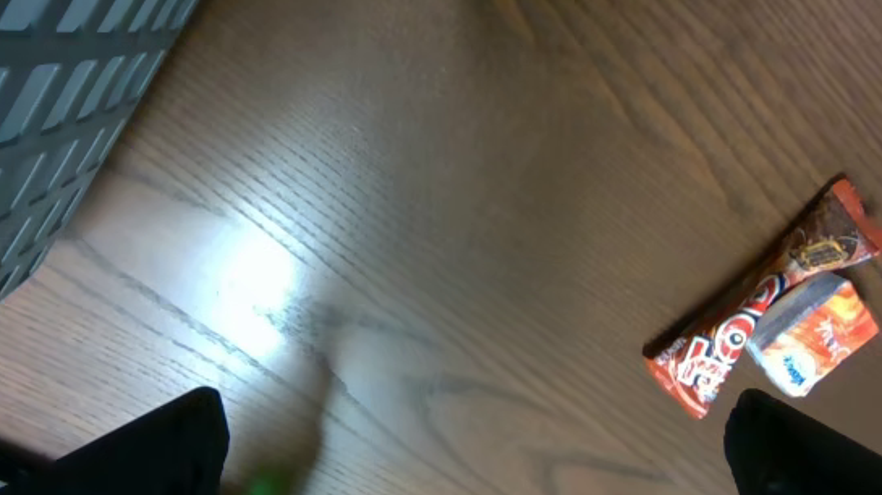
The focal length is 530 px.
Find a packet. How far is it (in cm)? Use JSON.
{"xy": [832, 240], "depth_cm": 32.4}
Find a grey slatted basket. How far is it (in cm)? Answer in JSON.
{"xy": [73, 8], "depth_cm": 13.5}
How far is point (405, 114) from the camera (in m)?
0.297
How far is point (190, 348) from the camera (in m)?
0.322
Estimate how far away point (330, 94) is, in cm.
28.8
